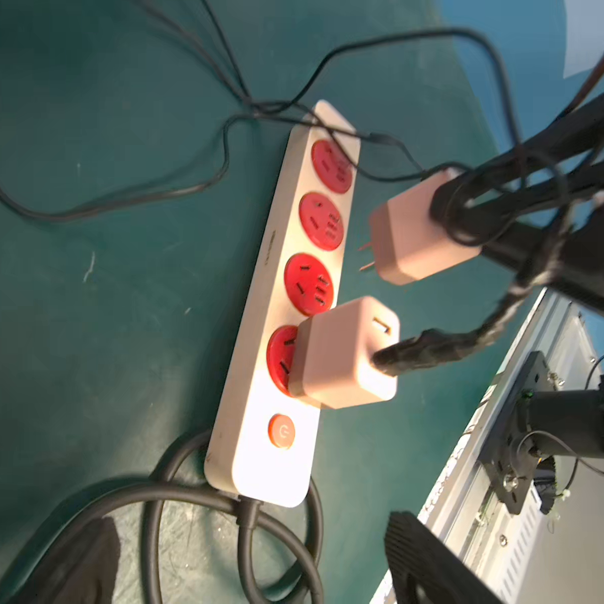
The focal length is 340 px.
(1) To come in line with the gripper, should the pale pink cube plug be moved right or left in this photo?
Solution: left
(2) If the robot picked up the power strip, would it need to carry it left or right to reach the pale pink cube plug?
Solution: right
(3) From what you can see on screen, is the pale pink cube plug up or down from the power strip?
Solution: up
